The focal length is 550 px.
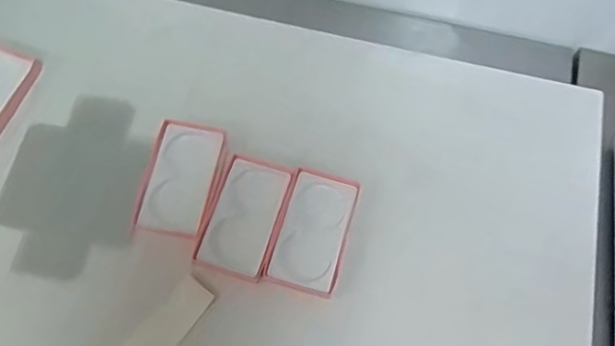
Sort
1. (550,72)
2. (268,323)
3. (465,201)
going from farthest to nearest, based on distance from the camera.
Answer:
(550,72)
(465,201)
(268,323)

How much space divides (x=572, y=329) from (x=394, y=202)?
0.248 metres

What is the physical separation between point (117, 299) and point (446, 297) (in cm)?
39.2

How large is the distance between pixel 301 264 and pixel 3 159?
1.325 ft

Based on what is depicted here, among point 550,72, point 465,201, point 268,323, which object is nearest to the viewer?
point 268,323

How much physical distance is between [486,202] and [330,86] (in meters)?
0.246

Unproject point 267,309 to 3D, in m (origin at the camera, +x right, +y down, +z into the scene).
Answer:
(-0.045, 0.155, 0.627)

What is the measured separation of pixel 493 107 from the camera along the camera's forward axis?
71.7 centimetres

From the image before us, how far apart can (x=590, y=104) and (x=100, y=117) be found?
2.131ft

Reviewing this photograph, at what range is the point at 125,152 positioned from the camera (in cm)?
72.3

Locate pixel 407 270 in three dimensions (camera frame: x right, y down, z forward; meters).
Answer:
(0.120, 0.117, 0.665)

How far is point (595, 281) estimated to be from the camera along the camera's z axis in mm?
658

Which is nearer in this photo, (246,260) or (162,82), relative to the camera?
(246,260)

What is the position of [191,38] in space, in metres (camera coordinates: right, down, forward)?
(-0.153, -0.179, 0.732)

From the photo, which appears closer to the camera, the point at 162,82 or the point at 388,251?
the point at 388,251

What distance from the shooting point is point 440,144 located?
700 millimetres

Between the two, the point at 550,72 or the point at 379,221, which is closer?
the point at 379,221

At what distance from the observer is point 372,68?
0.711m

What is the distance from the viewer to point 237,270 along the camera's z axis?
2.095ft

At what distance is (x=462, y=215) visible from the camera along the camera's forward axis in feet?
2.260

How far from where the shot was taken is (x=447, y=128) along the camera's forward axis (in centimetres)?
70.4

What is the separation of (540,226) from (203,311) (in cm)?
41.8

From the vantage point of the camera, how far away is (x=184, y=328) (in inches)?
24.44
